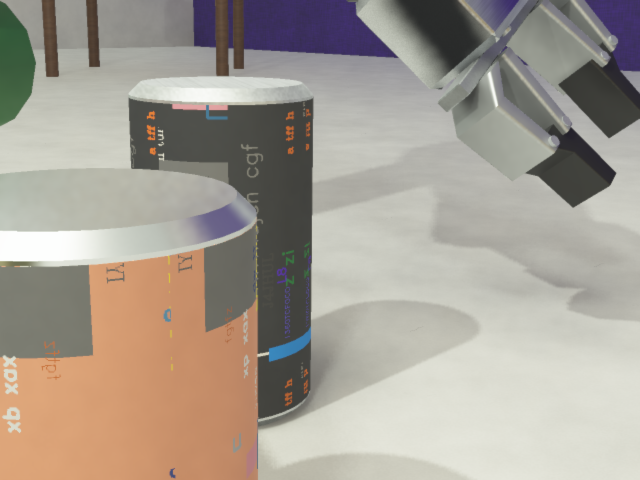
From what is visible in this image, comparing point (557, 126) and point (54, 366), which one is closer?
point (54, 366)

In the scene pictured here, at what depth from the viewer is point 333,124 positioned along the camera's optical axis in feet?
4.080

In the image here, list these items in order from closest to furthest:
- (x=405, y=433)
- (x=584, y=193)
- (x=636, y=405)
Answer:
(x=405, y=433)
(x=636, y=405)
(x=584, y=193)

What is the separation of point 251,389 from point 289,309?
13.9 cm

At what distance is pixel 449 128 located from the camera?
1216 mm

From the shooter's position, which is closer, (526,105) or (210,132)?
(210,132)

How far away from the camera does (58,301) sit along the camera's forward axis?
0.156m

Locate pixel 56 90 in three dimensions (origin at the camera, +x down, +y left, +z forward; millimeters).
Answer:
(-277, 488, 1709)

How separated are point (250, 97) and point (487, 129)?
0.107m

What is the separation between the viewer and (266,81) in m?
0.337

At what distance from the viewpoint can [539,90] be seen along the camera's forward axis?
0.371 metres

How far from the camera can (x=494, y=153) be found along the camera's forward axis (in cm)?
37.2

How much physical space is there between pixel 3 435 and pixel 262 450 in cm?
16.5

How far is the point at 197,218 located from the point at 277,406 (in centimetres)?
17.6

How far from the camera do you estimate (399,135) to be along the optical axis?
3.741 feet

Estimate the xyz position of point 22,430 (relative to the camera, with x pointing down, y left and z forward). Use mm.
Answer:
(33, 52, 161)

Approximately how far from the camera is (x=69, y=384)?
0.523 ft

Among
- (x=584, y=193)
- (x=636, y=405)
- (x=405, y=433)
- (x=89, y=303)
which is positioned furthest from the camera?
(x=584, y=193)

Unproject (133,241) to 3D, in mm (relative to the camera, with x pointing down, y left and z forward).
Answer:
(0, 32, 160)

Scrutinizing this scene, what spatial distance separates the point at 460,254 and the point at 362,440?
271 millimetres

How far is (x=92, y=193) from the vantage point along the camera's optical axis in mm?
190

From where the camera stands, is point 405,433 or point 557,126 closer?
point 405,433

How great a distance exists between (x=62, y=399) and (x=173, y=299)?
0.026 metres
